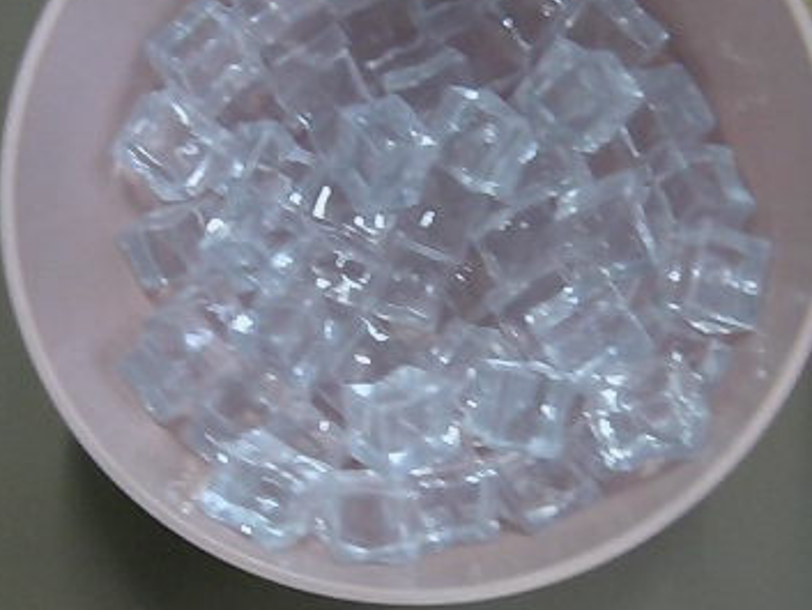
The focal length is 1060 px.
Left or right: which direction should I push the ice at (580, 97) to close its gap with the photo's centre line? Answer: Left
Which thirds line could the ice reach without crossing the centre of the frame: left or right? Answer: Right
